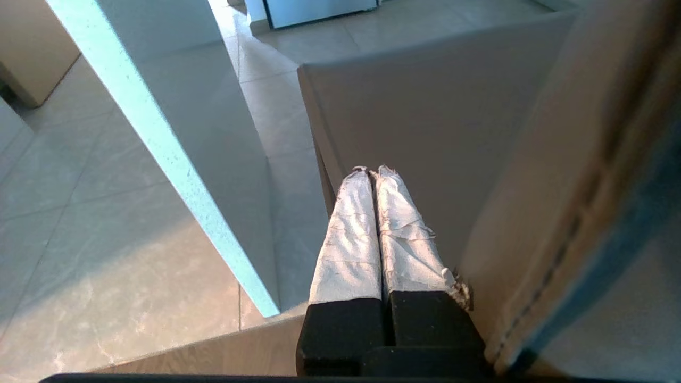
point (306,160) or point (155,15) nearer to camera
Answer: Point (155,15) is the nearer one.
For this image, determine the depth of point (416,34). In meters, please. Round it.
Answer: That's 1.7 metres.
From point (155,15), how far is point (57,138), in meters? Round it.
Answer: That's roughly 1.5 metres.
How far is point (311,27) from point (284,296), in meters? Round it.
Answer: Approximately 1.6 metres.
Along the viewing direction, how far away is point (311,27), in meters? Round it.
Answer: Point (311,27) sits about 1.9 metres away.
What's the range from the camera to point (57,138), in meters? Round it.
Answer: Estimated at 1.5 metres.
